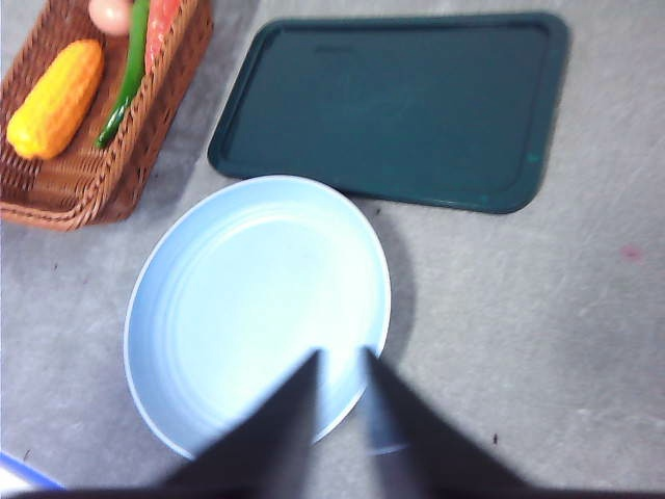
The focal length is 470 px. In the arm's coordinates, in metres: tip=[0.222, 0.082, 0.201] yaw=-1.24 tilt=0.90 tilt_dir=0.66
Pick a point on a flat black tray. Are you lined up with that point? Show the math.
Flat black tray: pixel (395, 104)
Spot straight below the gripper: (454, 429)
Error right in the image ≈ -0.019 m
Error up in the image ≈ 0.235 m
Image right, in the arm's axes = (cos(yaw), sin(yaw)) = (cos(-1.24), sin(-1.24)) = (0.325, -0.946)
Image up, in the arm's axes = (-sin(yaw), cos(yaw)) = (0.946, 0.325)
Move = error right × image right + error up × image up = -0.019 × (0.325, -0.946) + 0.235 × (0.946, 0.325) = (0.216, 0.094) m
Target = tip + move = (0.222, 0.082) + (0.216, 0.094) = (0.438, 0.176) m
Distance to move = √(0.216² + 0.094²) = 0.236 m
Lined up (within 0.02 m)? 0.236 ≥ 0.02, so no
